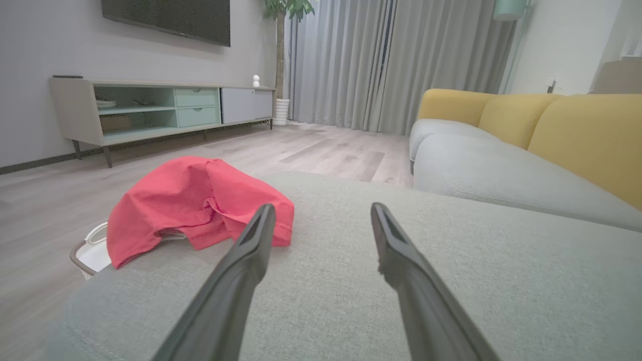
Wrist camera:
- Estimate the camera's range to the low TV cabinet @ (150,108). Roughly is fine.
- The low TV cabinet @ (150,108) lies at roughly 1645 millimetres from the camera.
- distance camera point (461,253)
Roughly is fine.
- Point (461,253) is at a depth of 297 millimetres.
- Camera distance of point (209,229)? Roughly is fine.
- The depth at point (209,229) is 299 millimetres.
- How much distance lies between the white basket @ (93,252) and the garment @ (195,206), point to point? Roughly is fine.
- distance from the white basket @ (93,252) to the garment @ (195,206) is roughly 521 millimetres
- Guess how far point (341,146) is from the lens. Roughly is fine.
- Seen from the camera, point (341,146) lies at a depth of 2559 millimetres.
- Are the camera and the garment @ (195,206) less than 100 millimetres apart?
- No.
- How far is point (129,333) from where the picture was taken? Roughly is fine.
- Point (129,333) lies at roughly 202 millimetres from the camera.
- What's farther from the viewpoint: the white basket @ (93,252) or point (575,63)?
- Of the white basket @ (93,252) and point (575,63), the more remote from the camera is point (575,63).
